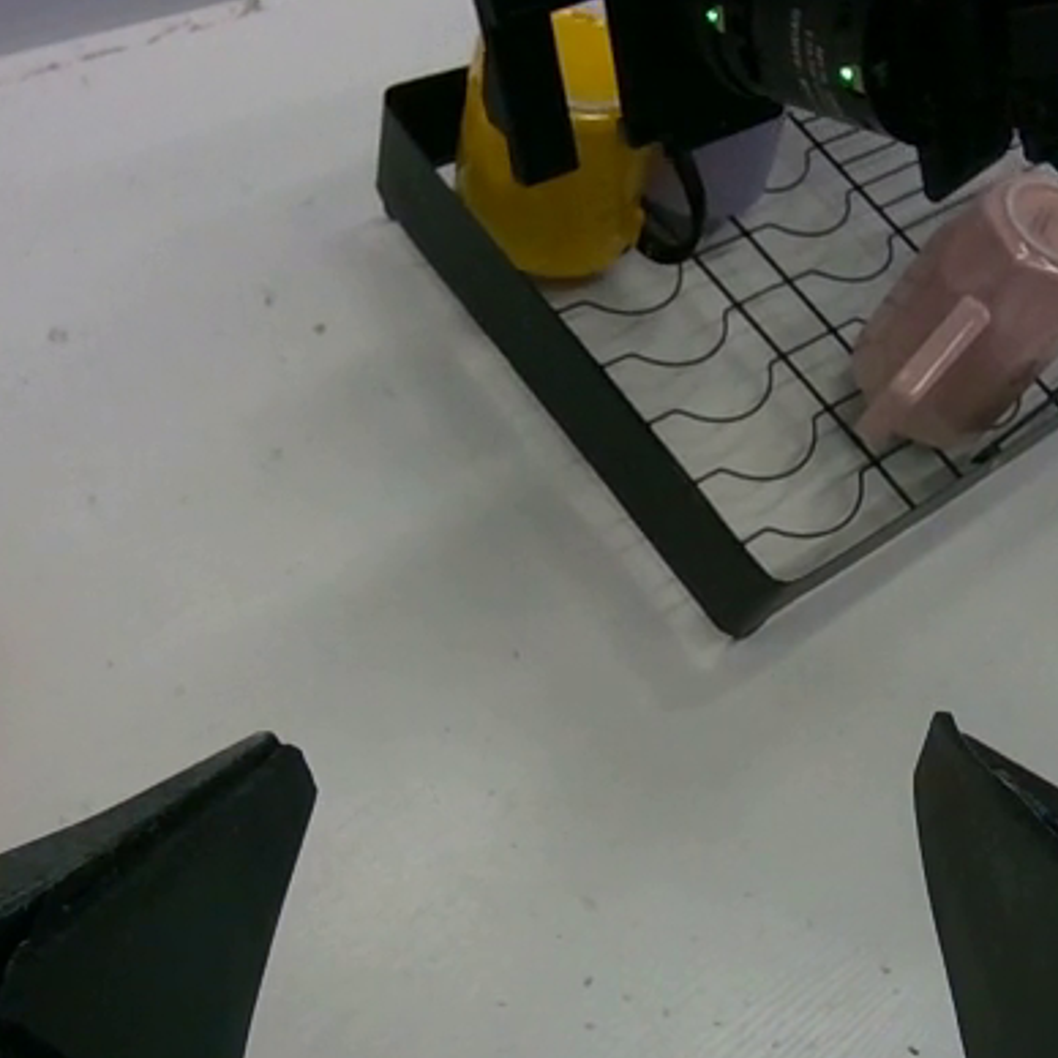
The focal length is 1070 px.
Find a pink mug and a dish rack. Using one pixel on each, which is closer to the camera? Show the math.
Pink mug: at (1002, 290), depth ≈ 44.3 cm
Dish rack: at (699, 380), depth ≈ 52.6 cm
Compare the depths: 44.3 < 52.6
Closer to the camera: pink mug
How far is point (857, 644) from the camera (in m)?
0.495
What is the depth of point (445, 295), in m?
0.515
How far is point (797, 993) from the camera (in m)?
0.418
